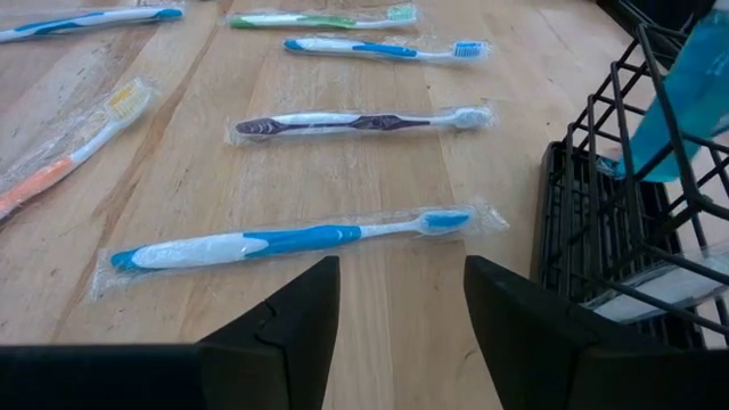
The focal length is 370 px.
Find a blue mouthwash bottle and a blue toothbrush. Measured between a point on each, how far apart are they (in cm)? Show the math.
Blue mouthwash bottle: at (697, 80), depth ≈ 15.6 cm
Blue toothbrush: at (223, 248), depth ≈ 18.3 cm
Gap across the image ≈ 22.6 cm
Depth gap = 18.3 − 15.6 = 2.7 cm
Straight-line distance = √(gap across the image² + depth gap²) = √(22.6² + 2.7²) = 22.8 cm
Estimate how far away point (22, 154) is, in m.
0.208
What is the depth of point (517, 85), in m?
0.347
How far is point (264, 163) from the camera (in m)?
0.234
